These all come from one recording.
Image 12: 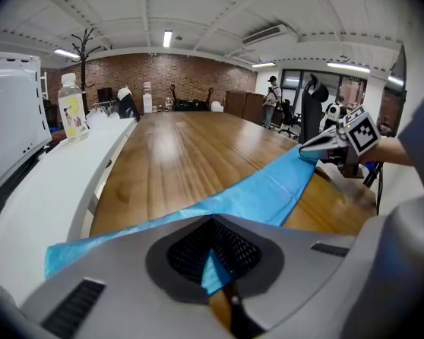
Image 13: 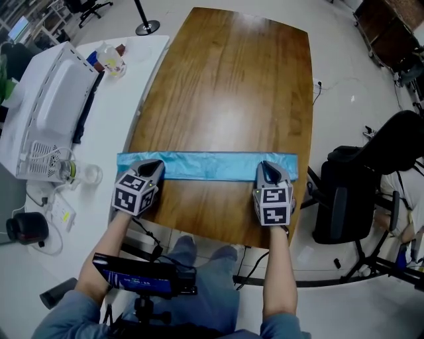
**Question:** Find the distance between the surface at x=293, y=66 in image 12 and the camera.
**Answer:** 10 ft.

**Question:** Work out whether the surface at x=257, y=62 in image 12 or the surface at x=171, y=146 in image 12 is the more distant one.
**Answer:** The surface at x=257, y=62 in image 12.

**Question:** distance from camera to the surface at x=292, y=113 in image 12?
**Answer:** 10 ft.

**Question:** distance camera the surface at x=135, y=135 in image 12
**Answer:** 1 ft.

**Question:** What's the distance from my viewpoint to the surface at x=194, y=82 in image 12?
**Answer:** 12 ft.

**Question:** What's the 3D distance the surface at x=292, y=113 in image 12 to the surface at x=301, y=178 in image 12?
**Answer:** 13 ft.

